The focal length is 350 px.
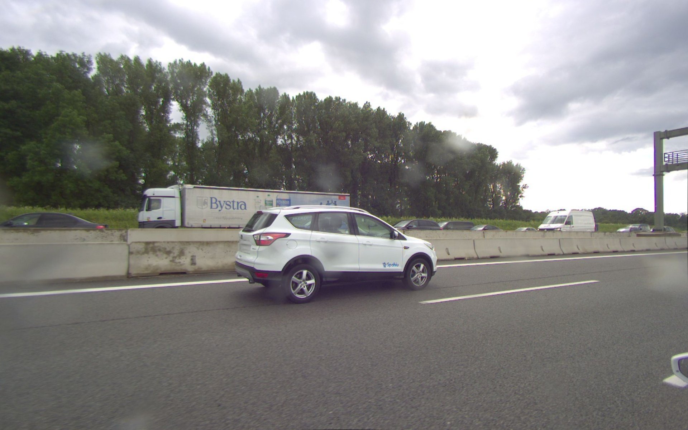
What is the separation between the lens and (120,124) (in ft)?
199

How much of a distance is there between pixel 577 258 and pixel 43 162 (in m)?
68.5

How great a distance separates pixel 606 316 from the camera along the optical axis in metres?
5.74

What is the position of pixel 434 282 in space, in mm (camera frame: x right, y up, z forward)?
(2060, -1470, 8273)

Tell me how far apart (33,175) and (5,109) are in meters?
12.3

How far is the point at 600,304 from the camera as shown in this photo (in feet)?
21.0

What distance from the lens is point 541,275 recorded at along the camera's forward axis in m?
9.63

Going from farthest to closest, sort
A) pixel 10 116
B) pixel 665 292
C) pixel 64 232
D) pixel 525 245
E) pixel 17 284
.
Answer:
pixel 10 116 → pixel 525 245 → pixel 64 232 → pixel 665 292 → pixel 17 284

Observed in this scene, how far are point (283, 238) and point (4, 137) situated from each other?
6842 cm

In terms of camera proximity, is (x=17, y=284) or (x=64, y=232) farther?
(x=64, y=232)

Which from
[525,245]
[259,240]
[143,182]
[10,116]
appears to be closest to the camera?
[259,240]

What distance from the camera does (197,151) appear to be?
251ft

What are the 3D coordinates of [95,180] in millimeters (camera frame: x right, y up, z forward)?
(-39214, 5625, 54982)

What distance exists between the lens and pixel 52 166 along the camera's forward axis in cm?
5838

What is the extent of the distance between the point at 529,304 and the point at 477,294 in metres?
0.93

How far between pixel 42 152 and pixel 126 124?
49.6 ft

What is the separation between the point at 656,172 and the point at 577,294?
28.8 m

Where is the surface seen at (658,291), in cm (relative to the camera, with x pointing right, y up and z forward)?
(684, -157, 774)

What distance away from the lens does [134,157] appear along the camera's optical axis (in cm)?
6586

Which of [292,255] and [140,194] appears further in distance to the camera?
[140,194]

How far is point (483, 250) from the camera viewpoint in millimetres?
14553

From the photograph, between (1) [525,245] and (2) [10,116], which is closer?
(1) [525,245]

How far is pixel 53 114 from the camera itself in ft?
191
